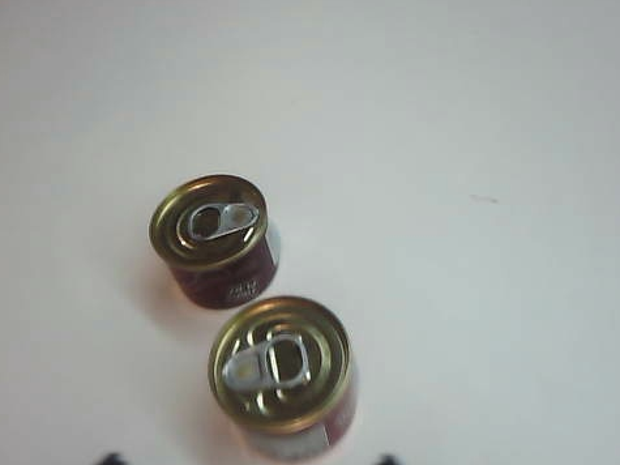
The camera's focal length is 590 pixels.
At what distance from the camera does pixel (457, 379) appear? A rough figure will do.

The camera is 0.25m from pixel (457, 379).

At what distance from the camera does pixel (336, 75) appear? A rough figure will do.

The camera is 0.39m from pixel (336, 75).

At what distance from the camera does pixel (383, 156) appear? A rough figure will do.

The camera is 0.33m from pixel (383, 156).

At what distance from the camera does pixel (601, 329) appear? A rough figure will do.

The camera is 0.25m from pixel (601, 329).

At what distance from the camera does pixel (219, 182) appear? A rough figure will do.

The camera is 0.28m from pixel (219, 182).

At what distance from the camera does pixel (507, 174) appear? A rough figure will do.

The camera is 0.31m from pixel (507, 174).

